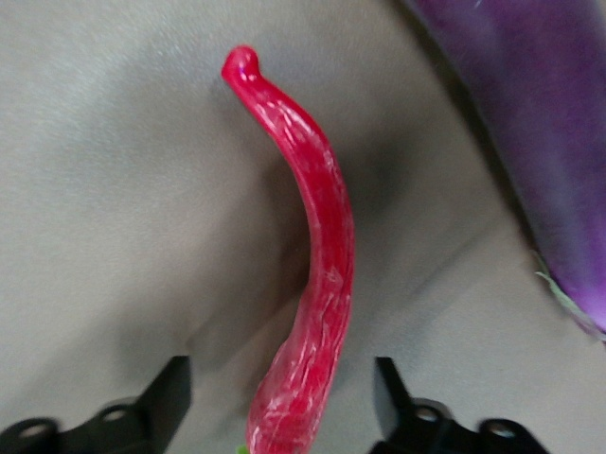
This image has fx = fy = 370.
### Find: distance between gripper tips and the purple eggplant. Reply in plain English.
The purple eggplant is 14.9 cm away.

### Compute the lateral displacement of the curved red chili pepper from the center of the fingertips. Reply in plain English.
That's 0.3 cm right.

